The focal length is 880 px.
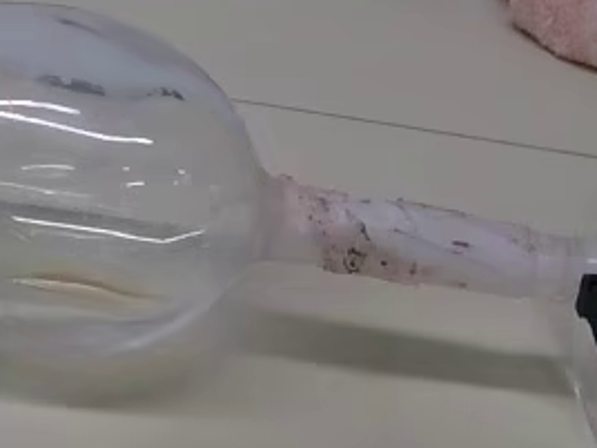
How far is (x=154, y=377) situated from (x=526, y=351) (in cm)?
9.0

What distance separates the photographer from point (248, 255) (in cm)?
16.2

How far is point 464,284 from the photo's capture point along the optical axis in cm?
17.7

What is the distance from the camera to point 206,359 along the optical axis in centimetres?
18.7

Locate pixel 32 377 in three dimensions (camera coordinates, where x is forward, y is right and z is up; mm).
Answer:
(171, -53, -31)

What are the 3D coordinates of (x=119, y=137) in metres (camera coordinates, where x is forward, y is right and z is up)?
(0.154, -0.032, 0.015)

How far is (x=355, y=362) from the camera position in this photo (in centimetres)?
19.7

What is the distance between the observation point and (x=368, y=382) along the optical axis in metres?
0.19

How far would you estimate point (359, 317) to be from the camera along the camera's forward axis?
0.21 metres

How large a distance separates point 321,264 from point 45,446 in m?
0.06

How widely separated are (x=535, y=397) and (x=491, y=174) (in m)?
0.11

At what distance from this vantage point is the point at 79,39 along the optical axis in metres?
0.17

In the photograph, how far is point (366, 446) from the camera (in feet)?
0.58

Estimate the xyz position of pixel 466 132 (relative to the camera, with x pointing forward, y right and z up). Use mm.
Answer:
(326, 60, 33)

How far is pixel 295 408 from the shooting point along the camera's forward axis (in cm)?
18.1
